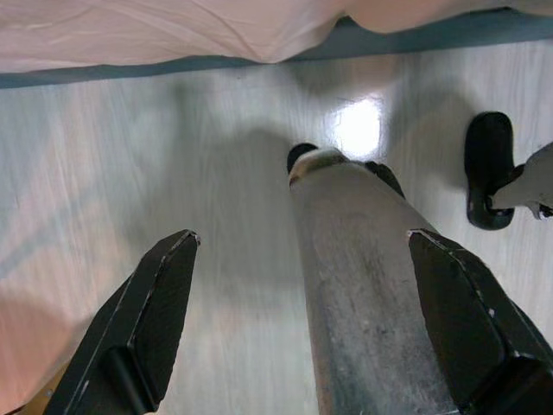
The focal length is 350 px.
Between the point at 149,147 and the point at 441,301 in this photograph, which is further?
the point at 149,147

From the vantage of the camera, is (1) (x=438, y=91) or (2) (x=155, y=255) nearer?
(2) (x=155, y=255)

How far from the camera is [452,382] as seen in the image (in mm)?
83

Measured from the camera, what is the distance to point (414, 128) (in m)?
0.578

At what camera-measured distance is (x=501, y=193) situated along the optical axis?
54.4cm

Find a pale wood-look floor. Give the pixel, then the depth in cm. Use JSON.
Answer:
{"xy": [104, 173], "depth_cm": 65.0}

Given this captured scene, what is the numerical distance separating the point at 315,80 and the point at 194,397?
68.6 centimetres

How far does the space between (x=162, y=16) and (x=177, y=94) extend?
339mm

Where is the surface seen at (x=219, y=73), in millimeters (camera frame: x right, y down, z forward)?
(-99, -222, 585)

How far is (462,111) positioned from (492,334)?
0.583m

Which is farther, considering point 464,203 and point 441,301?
point 464,203

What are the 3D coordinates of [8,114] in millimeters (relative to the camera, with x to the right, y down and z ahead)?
(-498, -169, 643)

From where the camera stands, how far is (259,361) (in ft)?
2.359

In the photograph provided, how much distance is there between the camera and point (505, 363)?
67 millimetres

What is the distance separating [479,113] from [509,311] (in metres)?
0.588

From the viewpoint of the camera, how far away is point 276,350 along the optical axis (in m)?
0.706

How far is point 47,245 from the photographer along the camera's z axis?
704mm

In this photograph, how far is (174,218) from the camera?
0.660m
